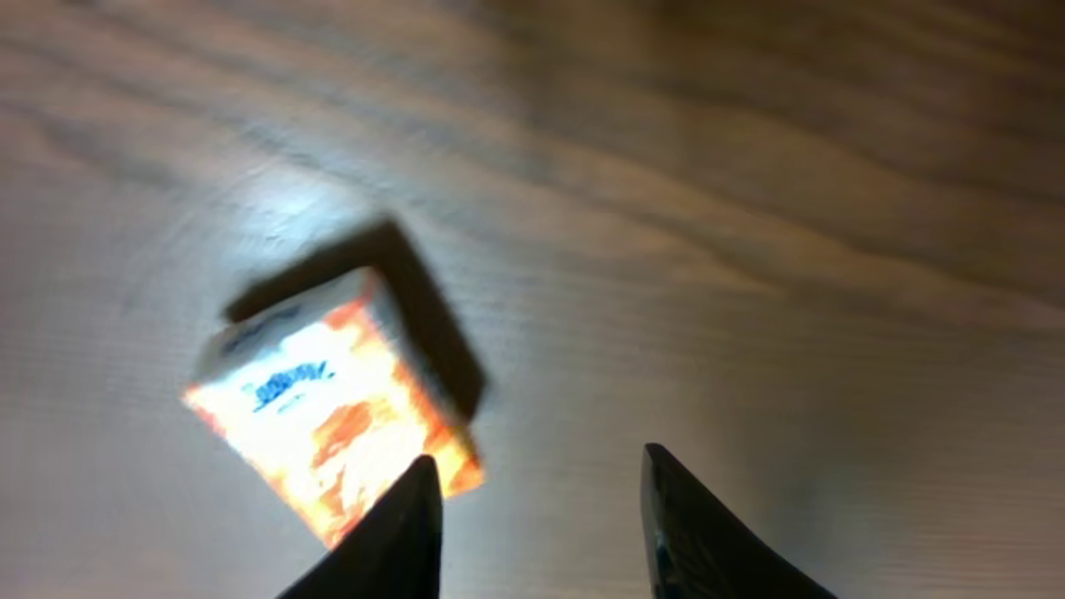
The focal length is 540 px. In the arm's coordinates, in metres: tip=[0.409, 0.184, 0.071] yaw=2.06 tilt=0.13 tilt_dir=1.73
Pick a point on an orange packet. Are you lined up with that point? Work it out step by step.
Orange packet: pixel (317, 391)
Going straight down, the gripper lands at: (497, 294)
Error right in the image ≈ -0.050 m
Error up in the image ≈ -0.012 m
Image right, in the arm's axes = (cos(yaw), sin(yaw)) = (cos(2.06), sin(2.06)) = (-0.470, 0.883)
Image up, in the arm's axes = (-sin(yaw), cos(yaw)) = (-0.883, -0.470)
Move = error right · image right + error up · image up = -0.050 · (-0.470, 0.883) + (-0.012) · (-0.883, -0.470) = (0.034, -0.039) m
Goal = tip + move = (0.409, 0.184) + (0.034, -0.039) = (0.443, 0.145) m
Length of the move = √(0.034² + (-0.039)²) = 0.052 m
Lined up (within 0.02 m)? 0.052 ≥ 0.02, so no
